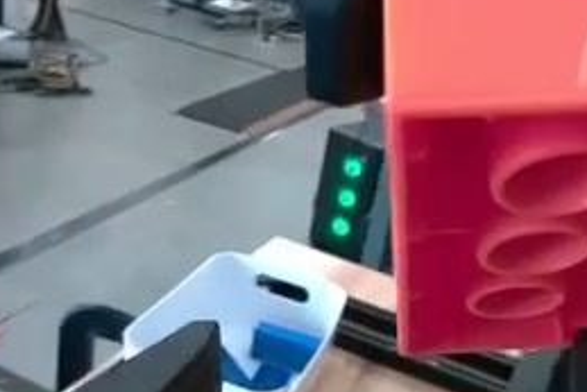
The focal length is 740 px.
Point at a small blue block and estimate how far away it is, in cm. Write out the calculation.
Pixel: (284, 347)
Edge pixels: (252, 339), (310, 356)
Span in the image = sqrt((310 - 252)^2 + (356 - 339)^2) = 60 px
Real span: about 5.9 cm
Depth = focal length * real span / span in the image = 740 * 5.9 / 60 = 72.8 cm
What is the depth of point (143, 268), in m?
2.60
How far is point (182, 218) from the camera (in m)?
3.02
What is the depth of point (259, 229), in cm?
304.4
